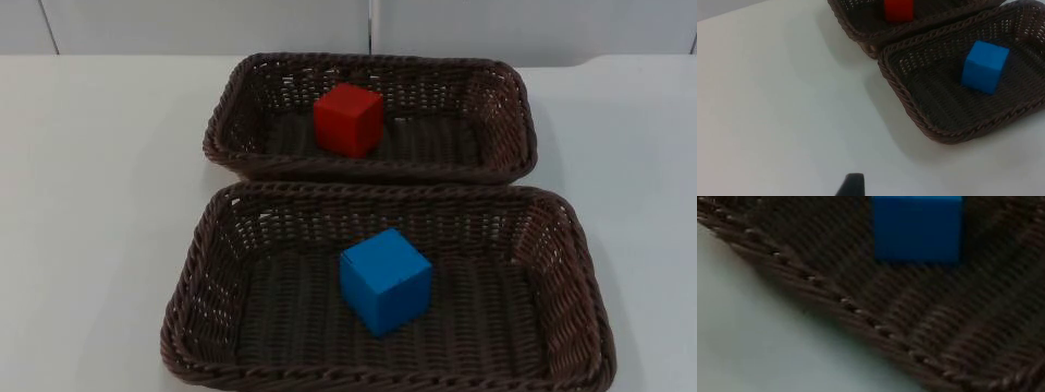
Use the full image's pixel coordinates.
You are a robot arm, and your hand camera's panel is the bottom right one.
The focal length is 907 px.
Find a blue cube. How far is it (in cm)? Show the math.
Position in the image: (919, 199)
Edges: (873, 199), (962, 204)
Size in the image = sqrt((962 - 873)^2 + (204 - 199)^2) = 89 px
Actual size: about 4.9 cm
Distance = focal length * actual size / size in the image = 907 * 4.9 / 89 = 49.9 cm
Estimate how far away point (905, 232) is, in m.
0.518
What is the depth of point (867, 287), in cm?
52.6
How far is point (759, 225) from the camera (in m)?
0.563
